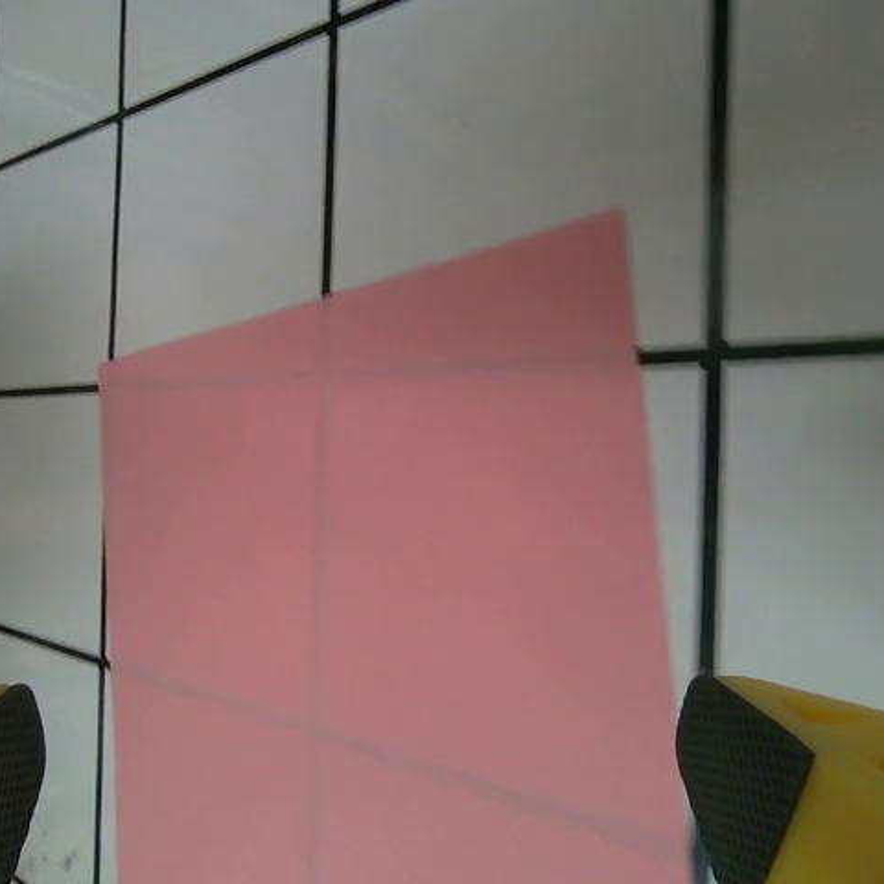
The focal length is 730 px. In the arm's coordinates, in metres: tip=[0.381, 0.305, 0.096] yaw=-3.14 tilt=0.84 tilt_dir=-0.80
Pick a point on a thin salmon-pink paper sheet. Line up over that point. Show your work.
Thin salmon-pink paper sheet: pixel (387, 599)
Where the gripper would land: (589, 633)
Gap right in the image ~ -0.052 m
Gap up in the image ~ 0.004 m
Image right, in the arm's axes = (cos(yaw), sin(yaw)) = (cos(-3.14), sin(-3.14)) = (-1.000, -0.002)
Image up, in the arm's axes = (-sin(yaw), cos(yaw)) = (0.002, -1.000)
Move = gap right * image right + gap up * image up = -0.052 * (-1.000, -0.002) + 0.004 * (0.002, -1.000) = (0.052, -0.004) m
Goal = tip + move = (0.381, 0.305) + (0.052, -0.004) = (0.433, 0.301) m
Length of the move = sqrt(0.052**2 + (-0.004)**2) = 0.052 m
Already lined up (within 0.02 m)? 0.052 >= 0.02, so no
